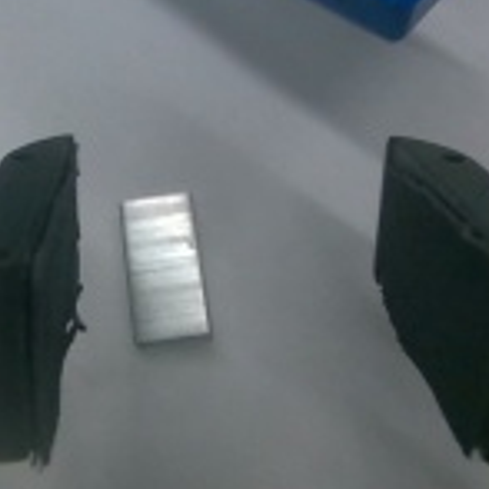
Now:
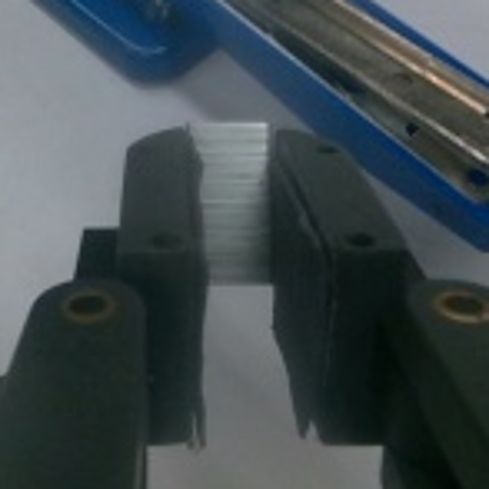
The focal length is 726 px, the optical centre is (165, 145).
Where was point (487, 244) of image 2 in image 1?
[393, 30]
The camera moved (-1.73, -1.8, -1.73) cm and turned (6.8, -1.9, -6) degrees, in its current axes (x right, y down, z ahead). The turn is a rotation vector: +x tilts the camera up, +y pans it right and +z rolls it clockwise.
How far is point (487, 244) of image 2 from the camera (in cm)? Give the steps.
In image 1: (393, 30)
Lens distortion: small
Without the rotation = (393, 30) rotated by (-6.8, 1.9, 6) degrees = (424, 142)
Disparity in y = 142 - 244 = -102 px
Pixels from centre = 142 - 145 = -3 px
Depth = (focal length × move down - pixels from centre × move ahead) / disparity = (726 × (-1.8) - (-3) × (-1.73)) / (-102) = (-1306.8 - 5.19) / (-102) = -1311.99 / (-102) = 12.9 cm
